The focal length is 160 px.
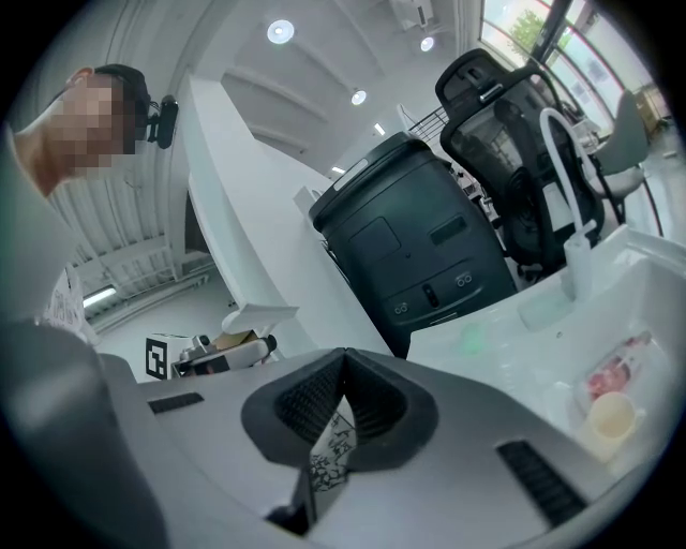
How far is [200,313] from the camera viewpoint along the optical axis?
110.54 inches

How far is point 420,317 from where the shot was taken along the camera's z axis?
0.52m

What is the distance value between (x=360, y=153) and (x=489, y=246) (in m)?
6.42

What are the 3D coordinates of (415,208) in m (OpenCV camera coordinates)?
(0.213, -0.191, 0.447)

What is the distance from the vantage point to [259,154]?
52.8cm

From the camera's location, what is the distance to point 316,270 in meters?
0.48

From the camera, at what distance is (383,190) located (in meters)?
0.47

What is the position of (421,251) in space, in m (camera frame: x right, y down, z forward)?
(0.238, -0.064, 0.468)

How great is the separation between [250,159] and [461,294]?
86.5 centimetres

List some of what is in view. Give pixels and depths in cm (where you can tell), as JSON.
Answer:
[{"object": "black cabinet", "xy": [413, 247], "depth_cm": 47.6}, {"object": "pink-and-red packet", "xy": [612, 372]}, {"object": "cream cup", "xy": [612, 417]}]

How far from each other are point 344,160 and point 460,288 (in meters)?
6.50

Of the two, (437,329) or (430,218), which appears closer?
(437,329)

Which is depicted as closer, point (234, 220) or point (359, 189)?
point (234, 220)

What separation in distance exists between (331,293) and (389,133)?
640.7 cm

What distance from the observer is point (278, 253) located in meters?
0.41

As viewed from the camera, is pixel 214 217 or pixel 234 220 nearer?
pixel 234 220

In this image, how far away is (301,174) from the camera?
244.8 centimetres

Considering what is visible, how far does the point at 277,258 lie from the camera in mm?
398
